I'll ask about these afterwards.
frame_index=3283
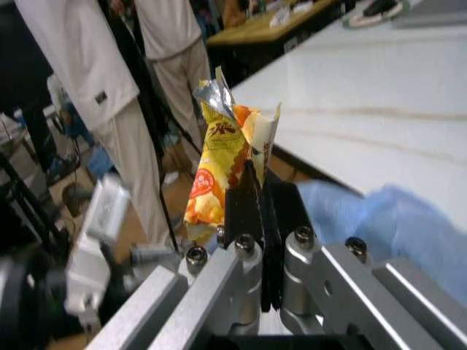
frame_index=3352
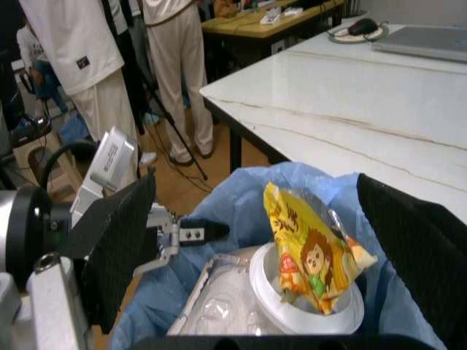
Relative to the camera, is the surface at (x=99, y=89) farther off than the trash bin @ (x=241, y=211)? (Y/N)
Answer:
Y
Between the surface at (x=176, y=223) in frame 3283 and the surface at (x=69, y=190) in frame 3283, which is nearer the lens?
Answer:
the surface at (x=176, y=223) in frame 3283
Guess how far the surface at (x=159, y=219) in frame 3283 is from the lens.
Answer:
1.37 meters
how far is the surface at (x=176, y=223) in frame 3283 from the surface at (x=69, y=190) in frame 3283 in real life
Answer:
1.08 meters
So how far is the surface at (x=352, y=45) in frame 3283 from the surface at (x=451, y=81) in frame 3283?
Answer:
0.35 meters
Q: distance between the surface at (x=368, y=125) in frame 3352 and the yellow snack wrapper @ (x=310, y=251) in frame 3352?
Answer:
0.41 meters
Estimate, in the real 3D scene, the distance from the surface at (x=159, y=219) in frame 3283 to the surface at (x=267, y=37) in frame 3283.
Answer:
1.04 meters
